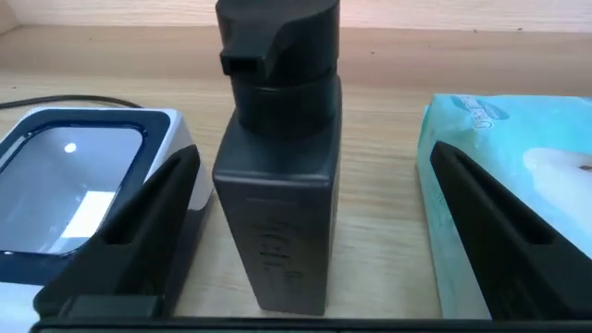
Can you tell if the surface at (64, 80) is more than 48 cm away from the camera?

No

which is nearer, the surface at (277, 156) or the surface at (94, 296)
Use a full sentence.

Between the surface at (277, 156) and the surface at (94, 296), the one that comes first in depth is the surface at (94, 296).

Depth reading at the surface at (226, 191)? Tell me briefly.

The surface at (226, 191) sits 9.2 cm from the camera.

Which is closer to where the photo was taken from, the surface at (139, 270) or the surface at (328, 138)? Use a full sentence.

The nearer to the camera, of the surface at (139, 270) and the surface at (328, 138), is the surface at (139, 270).

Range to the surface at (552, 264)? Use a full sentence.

Seen from the camera, the surface at (552, 264) lies at a depth of 7.0 cm.

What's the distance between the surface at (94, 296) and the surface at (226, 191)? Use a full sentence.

In the real scene, the surface at (94, 296) and the surface at (226, 191) are separated by 4.1 cm, point to point.

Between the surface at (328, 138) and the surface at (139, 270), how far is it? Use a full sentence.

A straight line from the surface at (139, 270) to the surface at (328, 138) would be 6.3 cm long.

